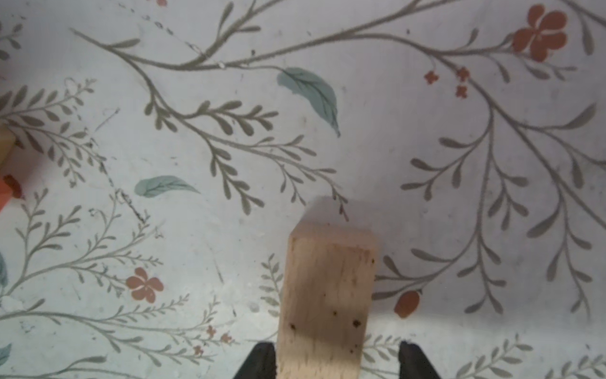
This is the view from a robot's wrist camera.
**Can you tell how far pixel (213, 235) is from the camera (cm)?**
12.6cm

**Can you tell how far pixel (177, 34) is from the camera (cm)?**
11.5cm

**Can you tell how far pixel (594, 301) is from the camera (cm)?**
10.2cm

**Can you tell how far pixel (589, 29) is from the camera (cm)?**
8.8cm

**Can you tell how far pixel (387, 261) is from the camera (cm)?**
11.4cm

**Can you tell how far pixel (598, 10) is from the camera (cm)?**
8.7cm

